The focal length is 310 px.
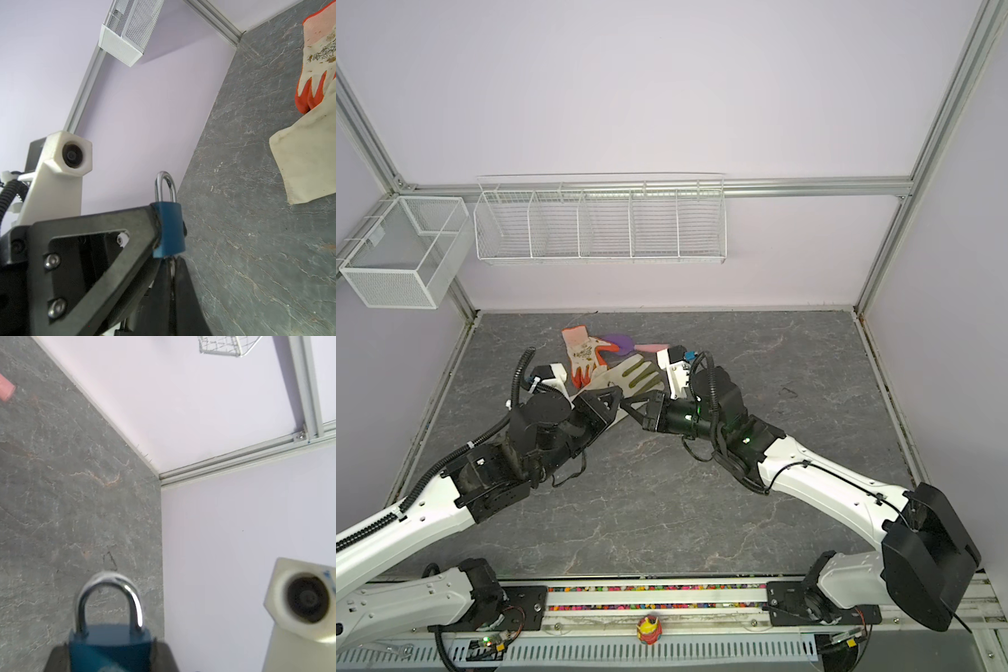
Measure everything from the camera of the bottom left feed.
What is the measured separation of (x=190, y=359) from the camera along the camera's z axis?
62.3 cm

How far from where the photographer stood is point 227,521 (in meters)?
0.831

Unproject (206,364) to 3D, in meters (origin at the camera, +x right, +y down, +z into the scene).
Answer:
(0.071, -0.263, 0.637)

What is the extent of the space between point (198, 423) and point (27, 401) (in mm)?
439

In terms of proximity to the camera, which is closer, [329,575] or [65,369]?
[329,575]

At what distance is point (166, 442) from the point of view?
822 mm

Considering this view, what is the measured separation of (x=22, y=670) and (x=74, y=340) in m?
0.512

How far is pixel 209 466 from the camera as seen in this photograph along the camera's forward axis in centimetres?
89.4

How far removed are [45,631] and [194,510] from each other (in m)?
0.539

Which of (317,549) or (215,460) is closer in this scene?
(317,549)

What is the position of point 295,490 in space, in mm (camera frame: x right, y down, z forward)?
(290, -31, 808)

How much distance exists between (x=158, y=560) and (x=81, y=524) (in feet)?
1.012

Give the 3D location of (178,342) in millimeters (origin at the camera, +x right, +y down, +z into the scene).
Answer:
(17, -285, 589)

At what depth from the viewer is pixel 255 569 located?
76.5 cm

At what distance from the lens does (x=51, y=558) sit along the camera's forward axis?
0.437m

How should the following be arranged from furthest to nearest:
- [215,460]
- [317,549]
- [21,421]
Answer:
[215,460], [317,549], [21,421]

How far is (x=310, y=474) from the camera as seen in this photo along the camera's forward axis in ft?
2.669

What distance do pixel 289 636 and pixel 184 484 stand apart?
0.752 m

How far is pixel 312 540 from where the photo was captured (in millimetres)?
753

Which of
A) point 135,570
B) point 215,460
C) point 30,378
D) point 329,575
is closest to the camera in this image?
point 329,575

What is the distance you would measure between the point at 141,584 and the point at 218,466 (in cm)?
38.1

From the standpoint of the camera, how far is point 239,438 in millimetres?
838

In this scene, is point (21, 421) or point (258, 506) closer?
point (21, 421)
